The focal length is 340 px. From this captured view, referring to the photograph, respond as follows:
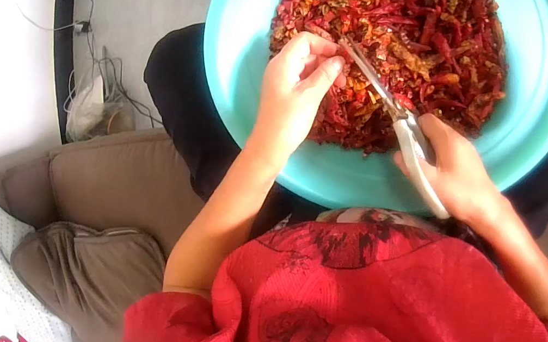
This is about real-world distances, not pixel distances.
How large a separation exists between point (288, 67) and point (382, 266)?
199mm

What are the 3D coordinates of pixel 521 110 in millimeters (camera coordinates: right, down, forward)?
(271, -72, 294)

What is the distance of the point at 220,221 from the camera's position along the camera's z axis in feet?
1.142

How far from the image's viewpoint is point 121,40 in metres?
0.960

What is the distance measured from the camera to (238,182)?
32.8 cm

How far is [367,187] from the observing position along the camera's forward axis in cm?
40.3

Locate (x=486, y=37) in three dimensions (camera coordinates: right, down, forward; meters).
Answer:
(0.244, -0.164, 0.315)

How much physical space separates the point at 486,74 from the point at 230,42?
29.8cm

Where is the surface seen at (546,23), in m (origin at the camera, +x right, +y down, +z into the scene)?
(0.249, -0.146, 0.214)

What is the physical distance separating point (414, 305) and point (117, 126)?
0.945m

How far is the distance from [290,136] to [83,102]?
0.909m

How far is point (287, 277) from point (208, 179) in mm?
208

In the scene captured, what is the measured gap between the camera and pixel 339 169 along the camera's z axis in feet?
1.353

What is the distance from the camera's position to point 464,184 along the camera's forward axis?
28.0cm

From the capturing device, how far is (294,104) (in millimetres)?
296

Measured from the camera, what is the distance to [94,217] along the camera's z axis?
0.666 m

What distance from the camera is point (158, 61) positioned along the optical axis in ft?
1.349
